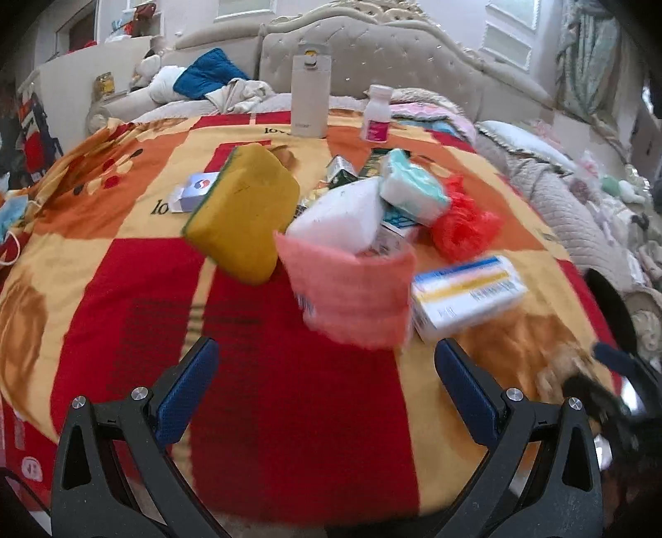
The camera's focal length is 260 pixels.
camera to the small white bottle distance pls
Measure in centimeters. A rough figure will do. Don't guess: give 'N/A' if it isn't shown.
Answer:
37 centimetres
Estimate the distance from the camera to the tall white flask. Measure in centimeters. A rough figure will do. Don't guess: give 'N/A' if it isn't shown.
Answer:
34 centimetres
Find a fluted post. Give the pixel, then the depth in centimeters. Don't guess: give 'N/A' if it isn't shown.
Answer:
N/A
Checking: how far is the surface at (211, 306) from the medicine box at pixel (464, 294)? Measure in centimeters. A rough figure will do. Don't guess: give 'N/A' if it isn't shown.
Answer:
18 centimetres
